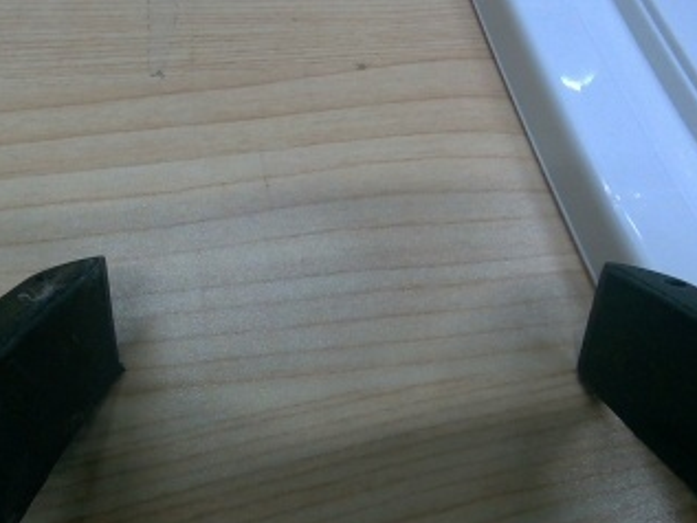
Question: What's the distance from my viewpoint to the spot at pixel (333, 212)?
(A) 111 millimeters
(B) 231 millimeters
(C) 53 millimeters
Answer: A

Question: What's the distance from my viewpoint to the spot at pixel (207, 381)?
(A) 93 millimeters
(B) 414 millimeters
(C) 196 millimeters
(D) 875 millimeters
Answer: A

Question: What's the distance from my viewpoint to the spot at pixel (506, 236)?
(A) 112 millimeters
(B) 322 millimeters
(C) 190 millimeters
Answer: A

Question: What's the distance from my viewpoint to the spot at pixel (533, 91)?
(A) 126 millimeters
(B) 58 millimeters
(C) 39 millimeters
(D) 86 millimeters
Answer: A

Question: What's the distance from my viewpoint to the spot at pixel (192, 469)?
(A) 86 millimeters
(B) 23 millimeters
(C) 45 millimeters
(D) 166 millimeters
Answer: A

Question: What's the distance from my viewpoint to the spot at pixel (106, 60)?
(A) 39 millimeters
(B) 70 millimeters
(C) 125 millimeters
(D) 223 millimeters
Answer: C

